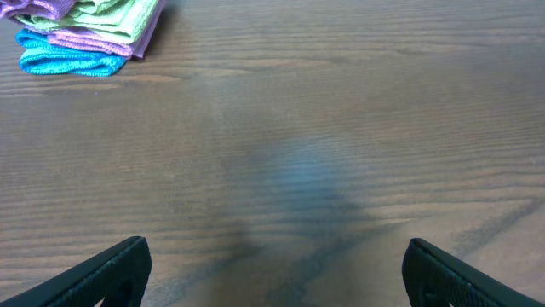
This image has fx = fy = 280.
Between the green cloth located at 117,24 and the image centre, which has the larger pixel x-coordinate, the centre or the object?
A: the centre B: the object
A
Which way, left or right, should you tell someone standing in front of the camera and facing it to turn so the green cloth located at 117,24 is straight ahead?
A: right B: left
A
